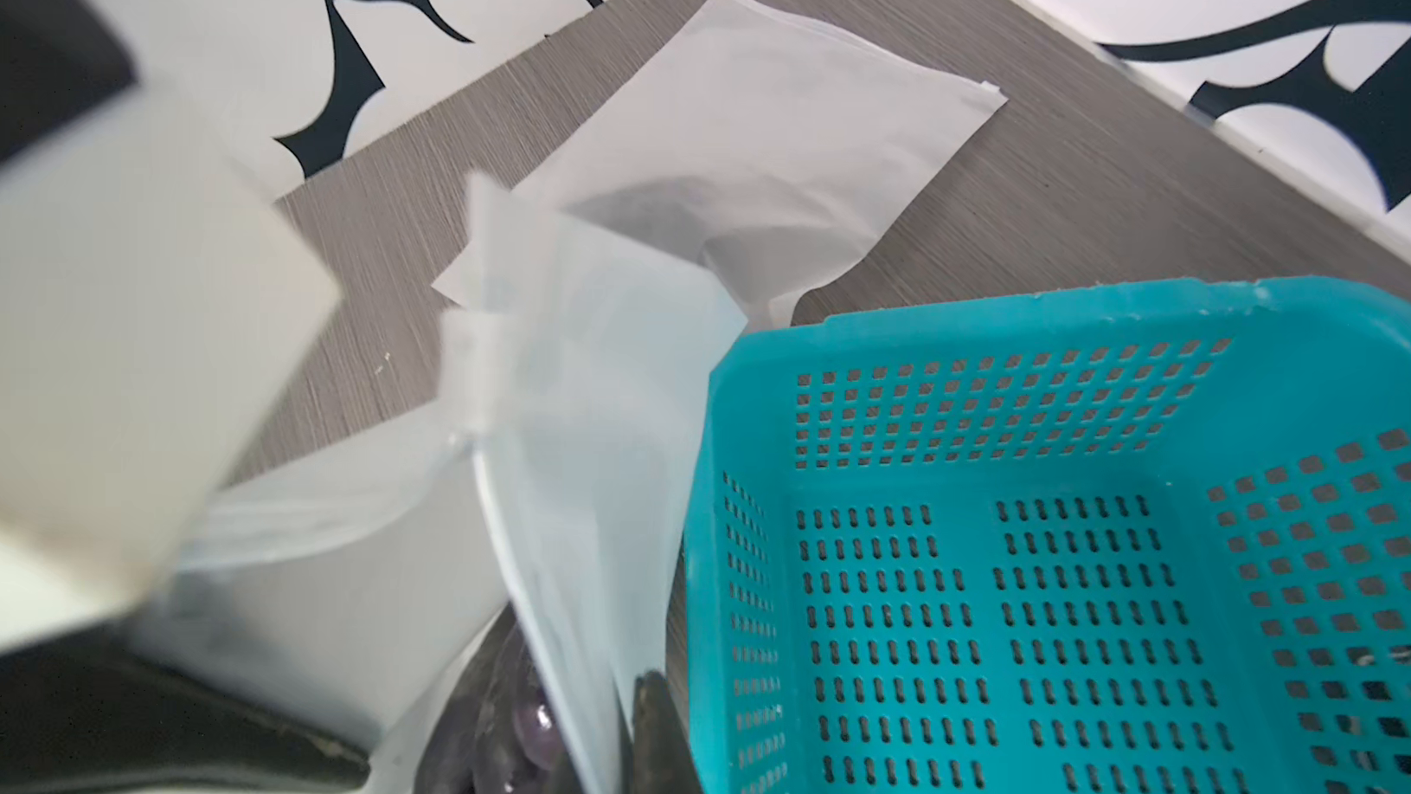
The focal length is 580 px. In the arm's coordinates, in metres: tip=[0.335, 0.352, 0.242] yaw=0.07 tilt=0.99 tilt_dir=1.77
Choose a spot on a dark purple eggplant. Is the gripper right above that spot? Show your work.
Dark purple eggplant: pixel (510, 781)
Where the gripper would land: (648, 698)
Offset right in the image ≈ -0.083 m
Offset up in the image ≈ -0.023 m
Image right, in the arm's axes = (cos(yaw), sin(yaw)) = (cos(0.07), sin(0.07)) = (0.998, 0.070)
Image up, in the arm's axes = (-sin(yaw), cos(yaw)) = (-0.070, 0.998)
Move = offset right × image right + offset up × image up = -0.083 × (0.998, 0.070) + (-0.023) × (-0.070, 0.998) = (-0.081, -0.029) m
Target = tip + move = (0.335, 0.352) + (-0.081, -0.029) = (0.254, 0.323) m
Distance to move = √((-0.081)² + (-0.029)²) = 0.086 m
Lined up (within 0.02 m)? 0.086 ≥ 0.02, so no
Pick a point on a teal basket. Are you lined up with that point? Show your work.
Teal basket: pixel (1099, 561)
Where the gripper would land: (648, 698)
Offset right in the image ≈ 0.177 m
Offset up in the image ≈ 0.059 m
Image right, in the arm's axes = (cos(yaw), sin(yaw)) = (cos(0.07), sin(0.07)) = (0.998, 0.070)
Image up, in the arm's axes = (-sin(yaw), cos(yaw)) = (-0.070, 0.998)
Move = offset right × image right + offset up × image up = 0.177 × (0.998, 0.070) + 0.059 × (-0.070, 0.998) = (0.173, 0.071) m
Target = tip + move = (0.335, 0.352) + (0.173, 0.071) = (0.508, 0.423) m
Distance to move = √(0.173² + 0.071²) = 0.187 m
Lined up (within 0.02 m)? 0.187 ≥ 0.02, so no
